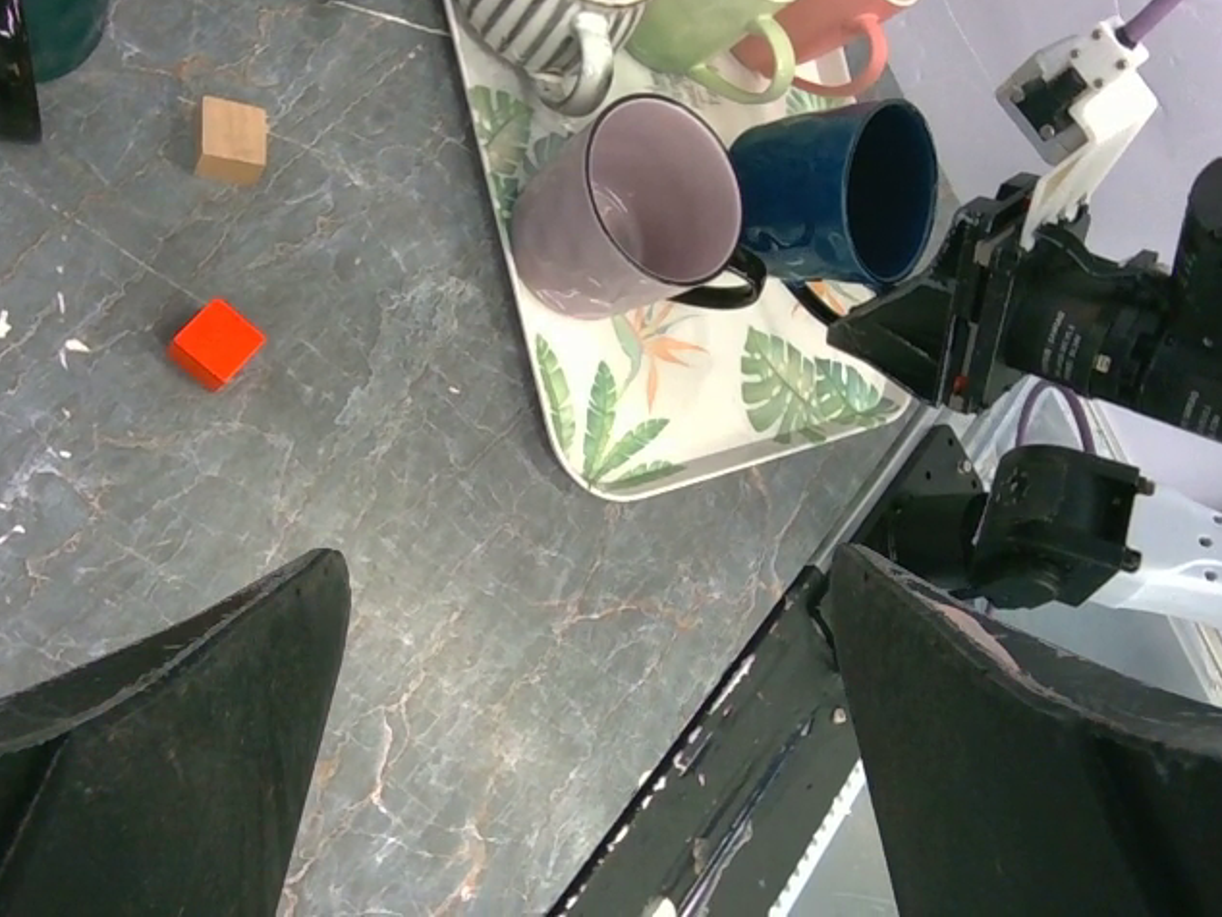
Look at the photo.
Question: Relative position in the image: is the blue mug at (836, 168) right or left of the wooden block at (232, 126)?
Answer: right

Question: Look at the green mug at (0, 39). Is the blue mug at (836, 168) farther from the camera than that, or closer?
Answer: farther

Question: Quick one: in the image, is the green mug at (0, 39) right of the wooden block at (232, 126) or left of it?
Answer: left

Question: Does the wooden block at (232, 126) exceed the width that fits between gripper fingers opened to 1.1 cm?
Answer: yep

